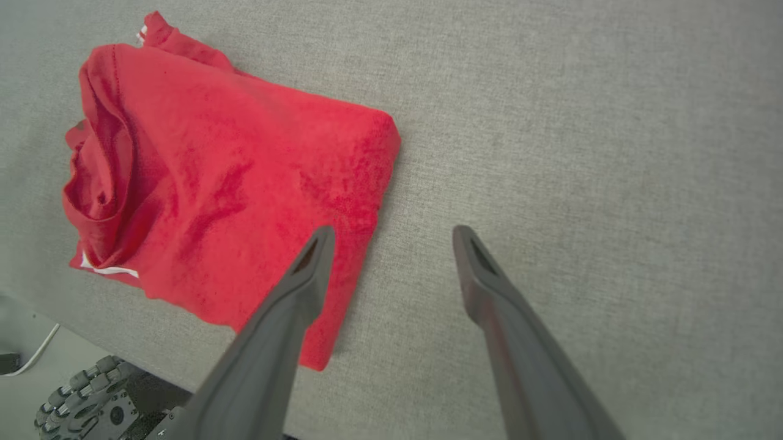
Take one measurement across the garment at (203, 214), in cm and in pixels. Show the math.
Real size ≈ 13.4 cm
Opposite edges: (167, 300), (262, 80)
Size in the image = √((262 − 167)² + (300 − 80)²) = 240 px
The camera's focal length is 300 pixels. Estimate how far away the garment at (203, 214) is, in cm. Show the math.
Distance from the camera = focal length × real size ÷ size in the image = 300 × 13.4 ÷ 240 = 16.8 cm
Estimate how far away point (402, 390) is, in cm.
17.3
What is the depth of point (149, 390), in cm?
42.8
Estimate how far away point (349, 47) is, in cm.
21.1
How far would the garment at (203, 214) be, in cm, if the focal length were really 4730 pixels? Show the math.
Distance from the camera = focal length × real size ÷ size in the image = 4730 × 13.4 ÷ 240 = 264.1 cm
